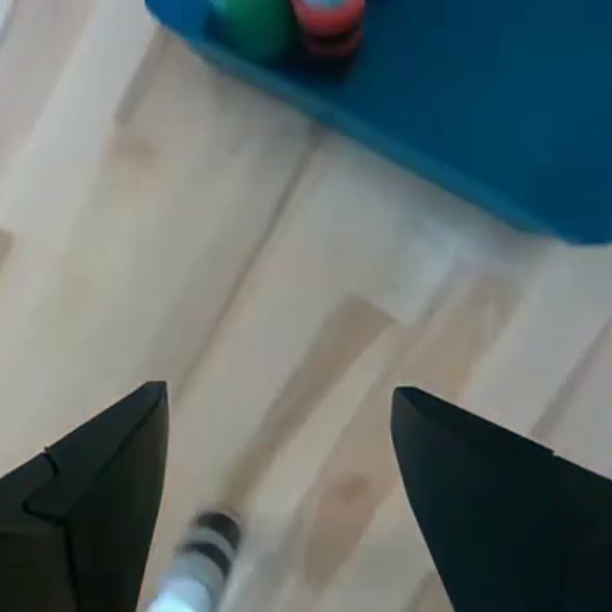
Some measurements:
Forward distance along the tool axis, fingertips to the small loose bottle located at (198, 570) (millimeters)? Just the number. 119
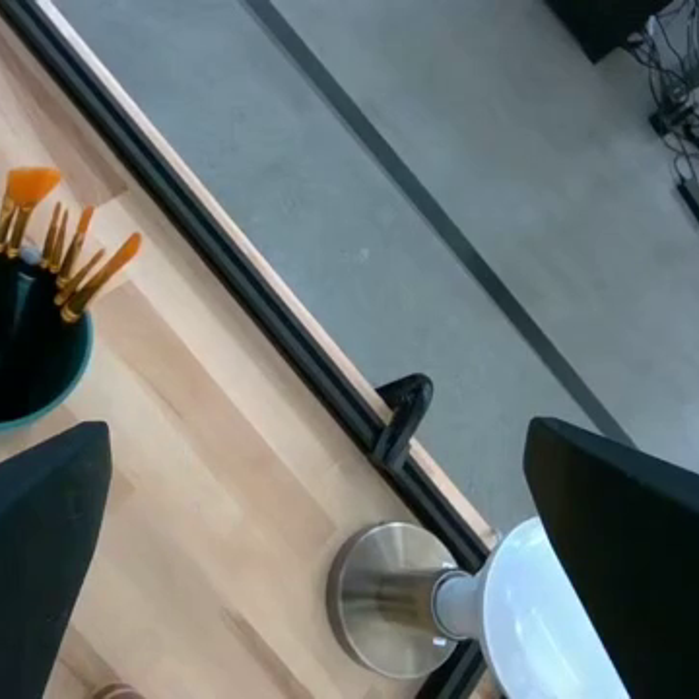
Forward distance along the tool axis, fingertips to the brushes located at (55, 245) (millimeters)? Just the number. 184
